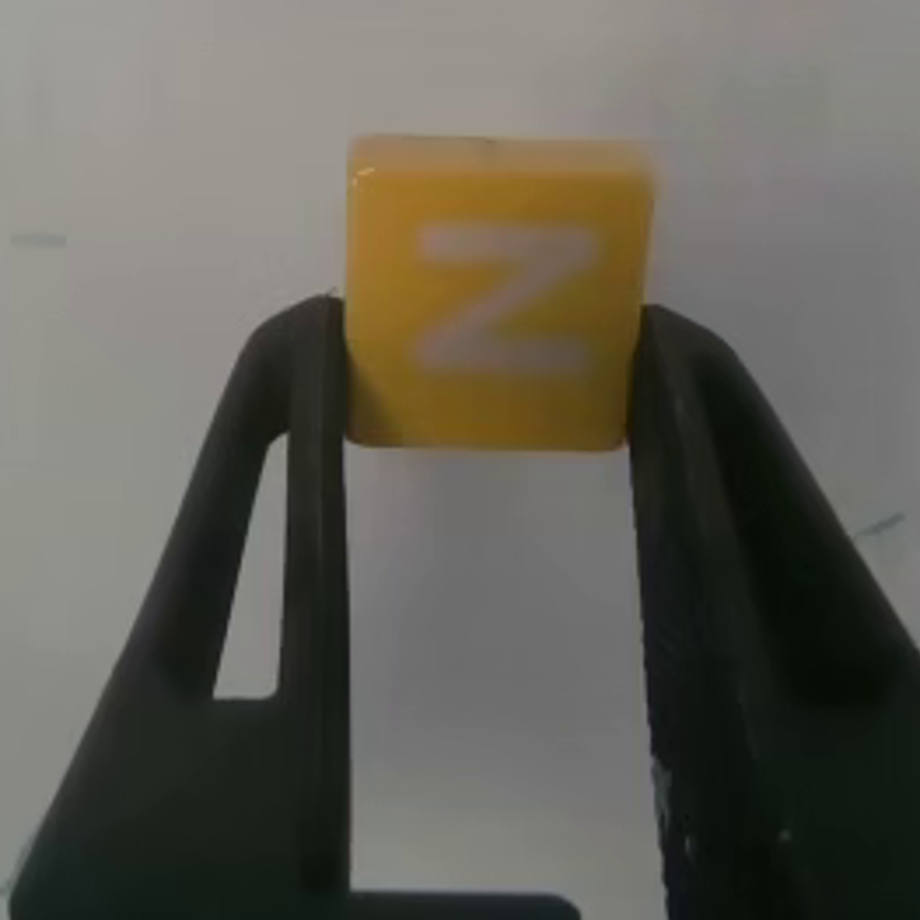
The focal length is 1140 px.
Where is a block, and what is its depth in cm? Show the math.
Location: (498, 225)
Endpoints: (494, 445), (501, 141)
Span in pixels = √((501 - 494)² + (445 - 141)²) = 304 px
True span ≈ 3.3 cm
Distance = focal length · true span / span in pixels = 1140 · 3.3 / 304 = 12.4 cm
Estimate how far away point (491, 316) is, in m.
0.119
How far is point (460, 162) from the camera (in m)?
0.114
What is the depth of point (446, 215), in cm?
11.5
